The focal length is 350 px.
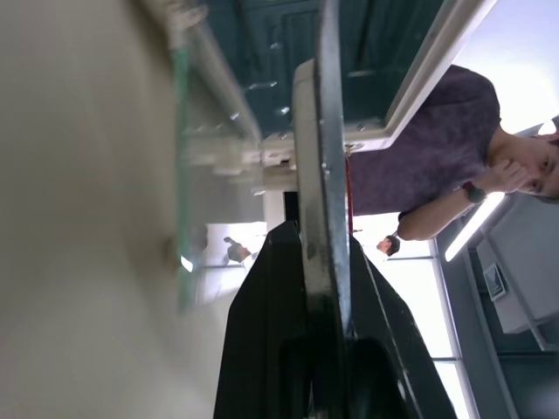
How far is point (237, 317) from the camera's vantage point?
0.064 meters

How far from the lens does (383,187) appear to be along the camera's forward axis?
959 mm

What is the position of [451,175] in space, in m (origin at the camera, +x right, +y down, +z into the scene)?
(0.472, -0.097, 0.941)

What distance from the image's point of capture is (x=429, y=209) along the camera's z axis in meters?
0.940

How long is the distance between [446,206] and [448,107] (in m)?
0.259

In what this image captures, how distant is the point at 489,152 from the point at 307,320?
3.472 feet

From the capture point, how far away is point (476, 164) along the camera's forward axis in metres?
0.935

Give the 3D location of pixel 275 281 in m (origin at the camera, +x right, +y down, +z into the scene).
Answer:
(-0.001, 0.014, 0.068)

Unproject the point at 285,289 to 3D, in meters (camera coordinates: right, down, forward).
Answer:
(0.001, 0.015, 0.067)

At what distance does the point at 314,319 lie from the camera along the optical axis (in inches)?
2.36

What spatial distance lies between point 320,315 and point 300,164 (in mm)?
26

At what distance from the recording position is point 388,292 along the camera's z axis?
0.219 feet

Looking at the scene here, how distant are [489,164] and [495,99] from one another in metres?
0.174

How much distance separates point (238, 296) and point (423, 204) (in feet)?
3.300

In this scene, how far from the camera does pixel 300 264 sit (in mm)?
71

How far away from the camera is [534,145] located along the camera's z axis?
0.899 m

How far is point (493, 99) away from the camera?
0.894 meters
